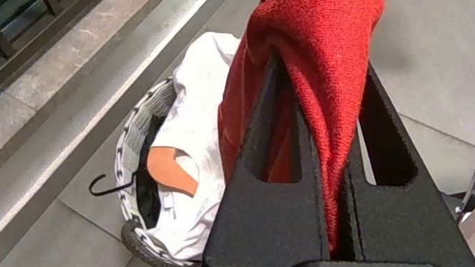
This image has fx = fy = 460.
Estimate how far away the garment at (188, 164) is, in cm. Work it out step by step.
Physical size ≈ 39.7 cm
Endpoints: (179, 258), (201, 35)
Apparent size = √((201 − 179)² + (258 − 35)²) = 224 px
Distance from the camera = focal length × physical size ÷ apparent size = 460 × 39.7 ÷ 224 = 81.5 cm
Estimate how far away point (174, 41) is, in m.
1.28
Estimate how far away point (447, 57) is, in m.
1.34
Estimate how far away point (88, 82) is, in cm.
102.5
